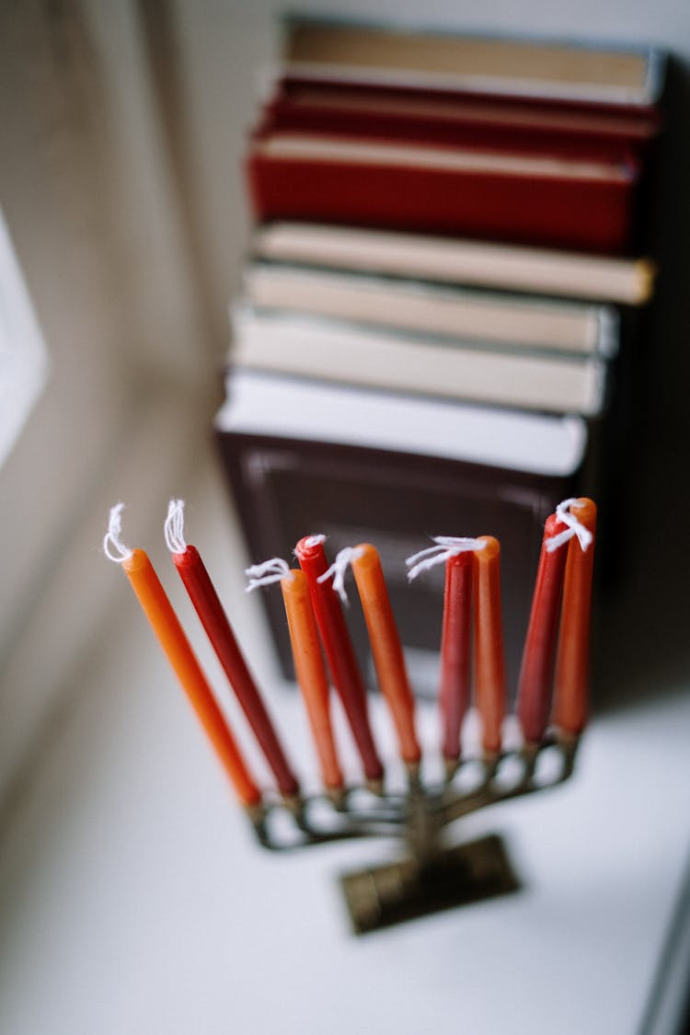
Q: In the actual world, the dark brown book seen at <393, 524> is how far from the stack of book seen at <433, 293>, in centimeters? Reply in plain English.
A: About 8.5 cm, straight-line.
Q: Of the stack of book seen at <433, 293> and the dark red candle seen at <339, 651>, is the latter farther from the camera? (yes/no)
A: no
Q: Looking at this photo, what's the depth of the orange candle seen at <189, 672>, in centimeters? Reply in plain English.
A: The camera is 49.2 cm from the orange candle seen at <189, 672>.
Q: how far away is the dark brown book seen at <393, 524> from the camera in this shot
In centimeters, please. Reply in plain English.
A: 59.9 cm or so.
Q: the depth at the red book seen at <463, 121>, in centimeters? Reply in plain English.
A: Close to 61.2 cm.
Q: I want to know how far the dark red candle seen at <339, 651> is from the orange candle seen at <189, 672>. In centimeters, please. Reply in plain English.
A: Close to 4.5 cm.
Q: What distance is there between the red book seen at <463, 121> and pixel <307, 48>, in centimeters? Reply in plain English.
A: About 7.1 cm.
Q: Distance from pixel <69, 160> to pixel <121, 653>, in centimeters? Reply in plain English.
A: Best guess: 20.1 cm.
